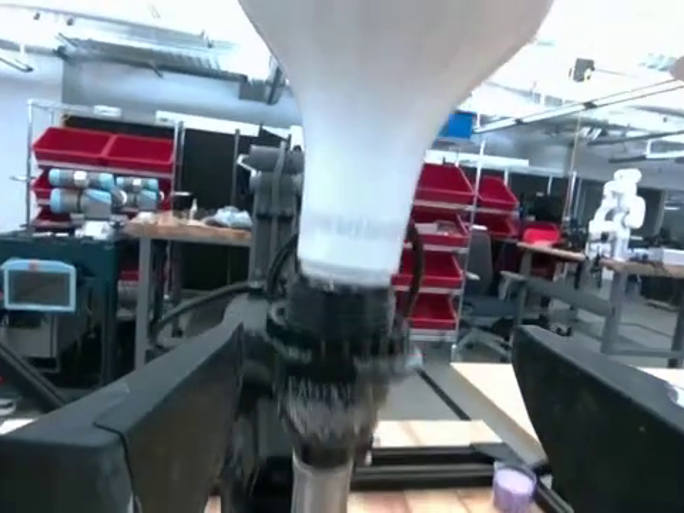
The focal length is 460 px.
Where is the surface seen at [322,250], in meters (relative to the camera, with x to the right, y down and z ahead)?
(-0.006, -0.002, 0.135)

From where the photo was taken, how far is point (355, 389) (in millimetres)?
137

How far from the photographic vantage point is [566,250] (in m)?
3.403

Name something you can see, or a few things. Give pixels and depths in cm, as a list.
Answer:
- socket (334, 374): 13.5 cm

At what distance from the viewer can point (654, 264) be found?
285.2cm

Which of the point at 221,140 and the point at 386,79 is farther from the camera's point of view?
the point at 221,140

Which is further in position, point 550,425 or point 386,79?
point 386,79

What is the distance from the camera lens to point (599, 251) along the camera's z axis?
290.2 cm

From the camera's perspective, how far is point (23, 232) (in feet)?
6.478

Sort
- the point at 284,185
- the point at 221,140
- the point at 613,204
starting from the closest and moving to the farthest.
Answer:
the point at 284,185 → the point at 613,204 → the point at 221,140

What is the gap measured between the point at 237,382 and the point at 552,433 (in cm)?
6.4

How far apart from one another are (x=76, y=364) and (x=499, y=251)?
305.3 centimetres

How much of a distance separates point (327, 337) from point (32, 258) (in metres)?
2.206

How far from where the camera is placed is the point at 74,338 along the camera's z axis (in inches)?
80.88

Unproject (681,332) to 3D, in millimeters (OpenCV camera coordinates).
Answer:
(2252, 506, 3039)

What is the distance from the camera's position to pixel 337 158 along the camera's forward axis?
0.130 meters

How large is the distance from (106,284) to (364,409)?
7.042ft

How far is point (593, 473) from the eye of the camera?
0.078 m
